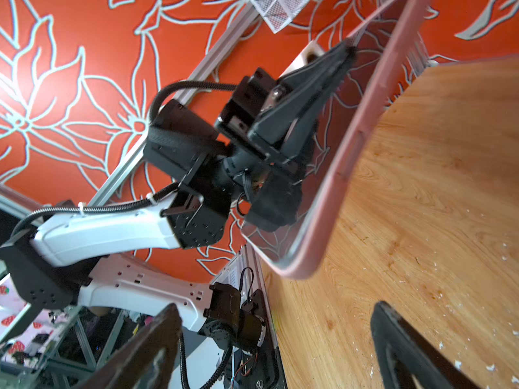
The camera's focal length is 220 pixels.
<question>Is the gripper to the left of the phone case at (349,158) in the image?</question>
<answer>Yep.</answer>
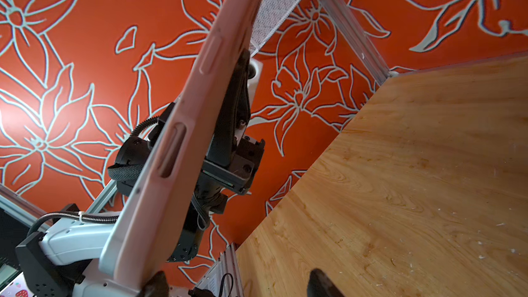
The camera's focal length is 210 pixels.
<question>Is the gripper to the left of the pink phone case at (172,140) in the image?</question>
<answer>Nope.</answer>
